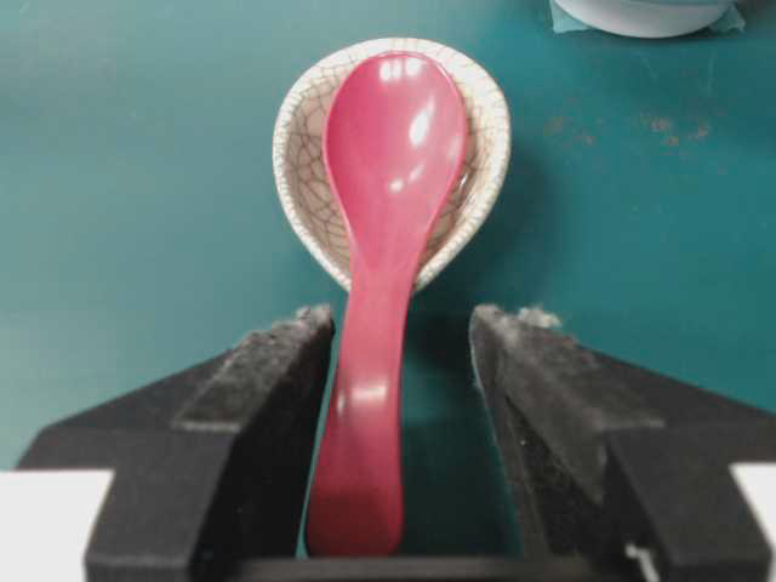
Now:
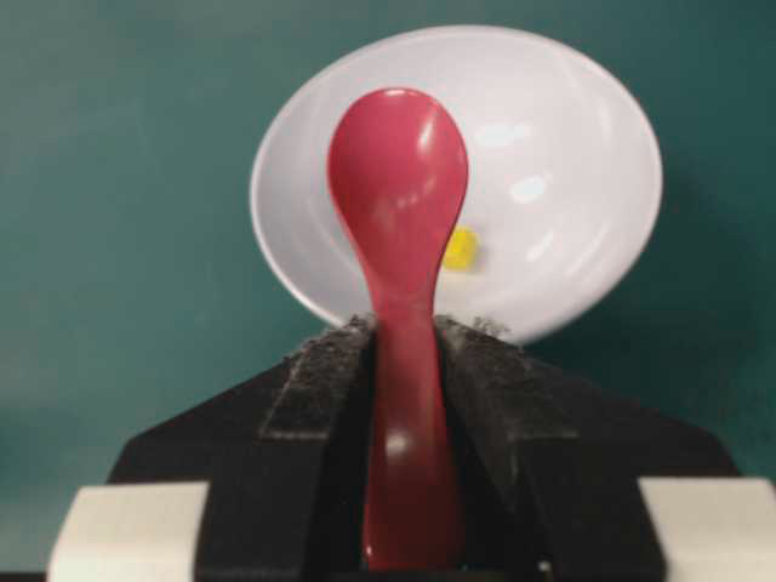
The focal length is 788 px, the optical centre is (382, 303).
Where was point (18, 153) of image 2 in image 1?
out of view
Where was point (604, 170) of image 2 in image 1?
out of view
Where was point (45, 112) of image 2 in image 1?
out of view
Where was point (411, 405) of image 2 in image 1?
moved
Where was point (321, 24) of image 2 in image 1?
out of view
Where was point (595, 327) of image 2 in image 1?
out of view
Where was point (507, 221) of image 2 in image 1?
out of view
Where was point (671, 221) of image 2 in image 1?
out of view
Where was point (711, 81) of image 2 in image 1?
out of view
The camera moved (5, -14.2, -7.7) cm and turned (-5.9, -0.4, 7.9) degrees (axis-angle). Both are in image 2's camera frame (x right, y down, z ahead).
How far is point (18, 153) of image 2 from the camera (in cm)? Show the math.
Same point in image 1: out of view, so can't triangulate
Estimated depth ≈ 44.2 cm
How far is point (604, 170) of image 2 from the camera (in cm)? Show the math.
Same point in image 1: out of view, so can't triangulate
Estimated depth ≈ 33.7 cm
